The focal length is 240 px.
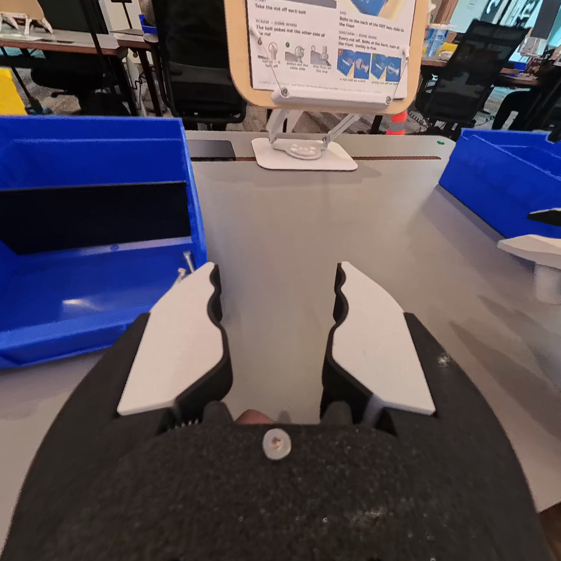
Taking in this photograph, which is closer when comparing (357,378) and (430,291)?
(357,378)

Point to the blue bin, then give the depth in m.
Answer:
[91,291], 0.247 m

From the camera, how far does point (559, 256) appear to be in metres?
0.19

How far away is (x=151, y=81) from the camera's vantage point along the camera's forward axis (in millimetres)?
1954

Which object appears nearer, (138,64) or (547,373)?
(547,373)

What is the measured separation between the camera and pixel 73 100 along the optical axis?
273.7cm

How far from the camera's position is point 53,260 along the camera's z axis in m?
0.27

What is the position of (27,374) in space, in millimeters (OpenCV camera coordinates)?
(-206, 76, 192)

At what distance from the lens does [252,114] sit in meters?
3.10

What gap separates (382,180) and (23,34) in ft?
8.47

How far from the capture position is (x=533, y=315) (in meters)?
0.29

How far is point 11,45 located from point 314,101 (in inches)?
89.12

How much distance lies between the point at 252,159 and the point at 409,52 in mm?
331

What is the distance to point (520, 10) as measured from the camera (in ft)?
15.42

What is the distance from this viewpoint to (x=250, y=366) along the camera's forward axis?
21.3 cm

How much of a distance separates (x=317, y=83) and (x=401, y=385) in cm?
47.7

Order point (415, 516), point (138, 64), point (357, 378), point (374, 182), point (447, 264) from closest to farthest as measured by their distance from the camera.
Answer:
point (415, 516)
point (357, 378)
point (447, 264)
point (374, 182)
point (138, 64)

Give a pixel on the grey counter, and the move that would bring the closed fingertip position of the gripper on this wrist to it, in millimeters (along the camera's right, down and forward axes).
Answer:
(273, 218), offset (-10, -87, 225)

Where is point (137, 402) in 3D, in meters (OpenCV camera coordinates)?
(-0.037, 0.031, 0.060)
